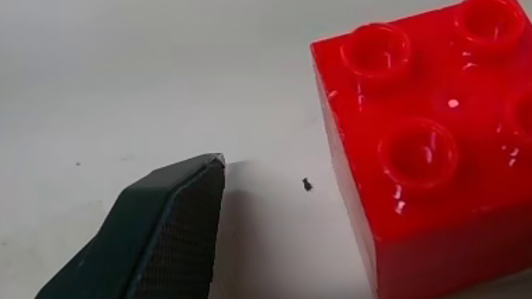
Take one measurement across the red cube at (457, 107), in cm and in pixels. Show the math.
True span ≈ 4.3 cm
Edges: (427, 11), (509, 272)
Apparent span = √((509 - 427)² + (272 - 11)²) = 274 px
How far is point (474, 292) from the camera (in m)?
0.091
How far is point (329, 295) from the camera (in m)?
0.091
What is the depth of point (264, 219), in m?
0.099
